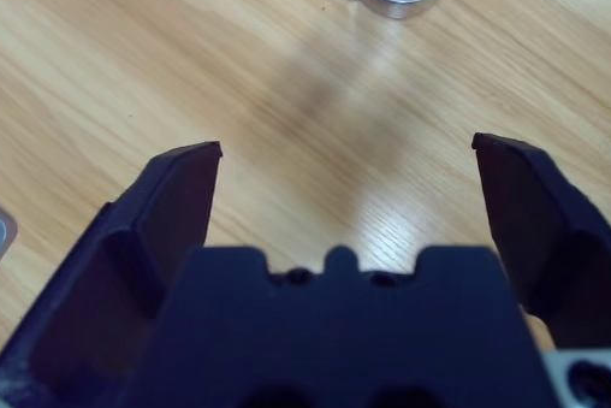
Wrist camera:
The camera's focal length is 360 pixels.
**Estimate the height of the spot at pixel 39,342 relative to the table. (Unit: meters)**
0.203 m

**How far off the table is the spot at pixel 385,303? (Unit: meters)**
0.205 m

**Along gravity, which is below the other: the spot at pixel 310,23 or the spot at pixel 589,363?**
The spot at pixel 310,23

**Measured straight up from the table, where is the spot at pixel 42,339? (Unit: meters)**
0.203 m

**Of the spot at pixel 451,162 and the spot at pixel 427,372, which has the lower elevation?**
The spot at pixel 451,162

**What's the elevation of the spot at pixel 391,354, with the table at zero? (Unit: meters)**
0.211 m

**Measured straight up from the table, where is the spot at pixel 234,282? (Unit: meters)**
0.202 m

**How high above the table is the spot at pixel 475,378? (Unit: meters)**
0.213 m

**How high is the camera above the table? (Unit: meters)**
0.255 m

